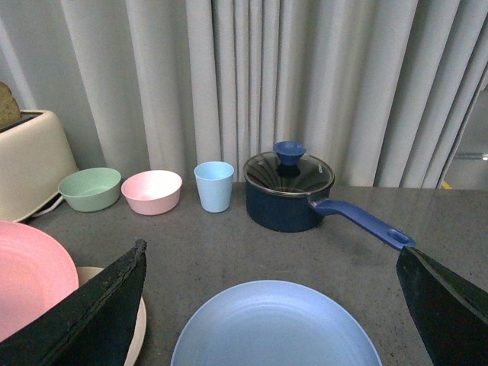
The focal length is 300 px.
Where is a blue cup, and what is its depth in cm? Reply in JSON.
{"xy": [212, 171], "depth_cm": 64.6}
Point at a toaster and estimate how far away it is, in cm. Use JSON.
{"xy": [36, 155], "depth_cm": 58.1}
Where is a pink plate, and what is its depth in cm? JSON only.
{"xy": [38, 270], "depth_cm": 39.4}
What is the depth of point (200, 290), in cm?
43.8
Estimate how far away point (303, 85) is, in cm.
62.6
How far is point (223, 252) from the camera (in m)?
0.51
